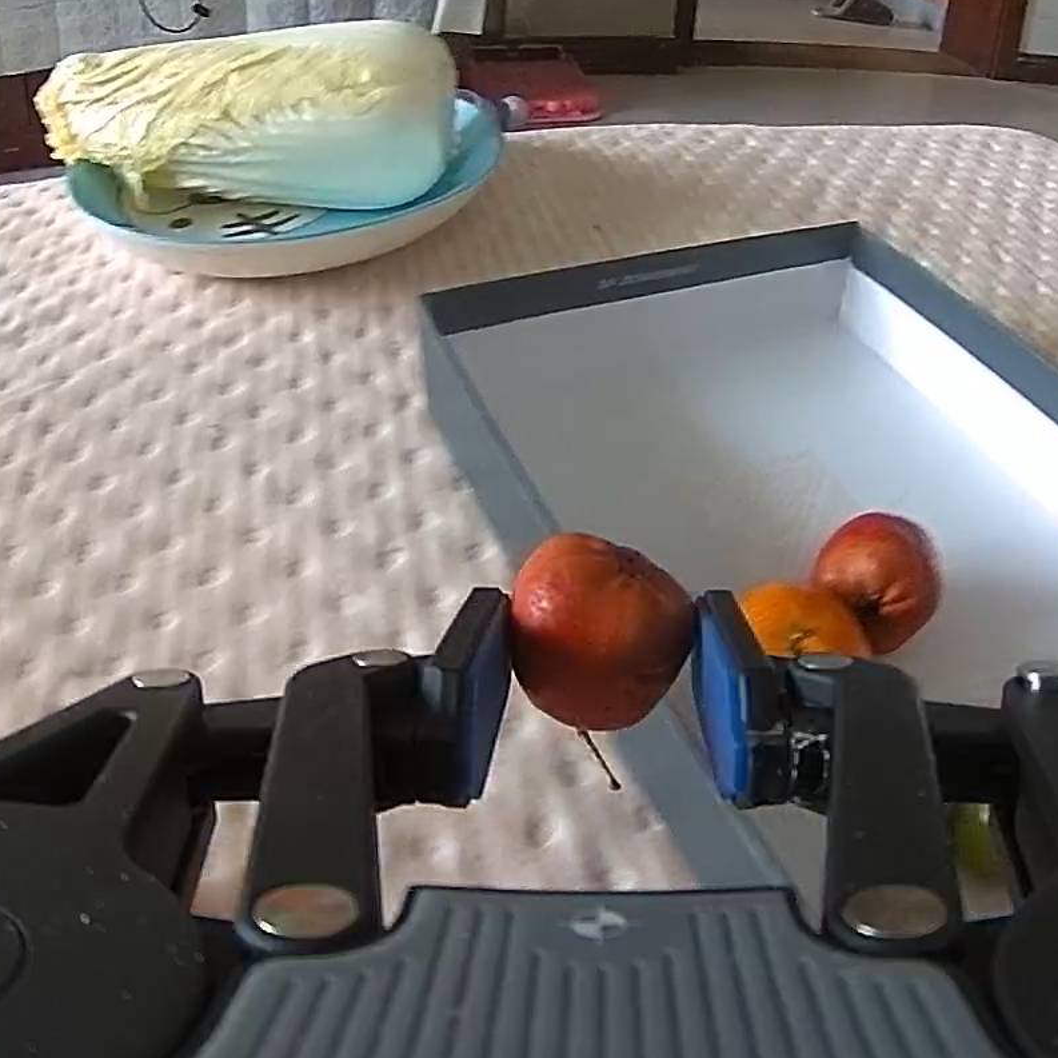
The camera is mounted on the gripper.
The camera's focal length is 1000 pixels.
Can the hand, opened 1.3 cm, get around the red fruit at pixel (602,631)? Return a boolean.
false
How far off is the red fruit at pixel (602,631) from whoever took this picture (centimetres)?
Estimated at 13.7 cm.
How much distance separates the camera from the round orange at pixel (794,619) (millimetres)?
214 mm or so.
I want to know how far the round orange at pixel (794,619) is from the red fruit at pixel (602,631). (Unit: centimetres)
The distance is about 9.0 cm.
